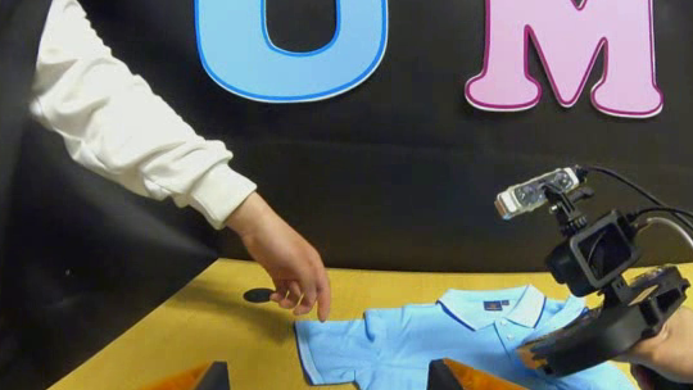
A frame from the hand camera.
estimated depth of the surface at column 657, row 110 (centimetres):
52.1
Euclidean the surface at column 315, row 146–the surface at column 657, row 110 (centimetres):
56.6
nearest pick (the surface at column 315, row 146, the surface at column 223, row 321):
surface at column 223, row 321
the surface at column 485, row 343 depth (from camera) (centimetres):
48.8
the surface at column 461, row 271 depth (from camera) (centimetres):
71.1
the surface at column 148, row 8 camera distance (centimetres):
53.2
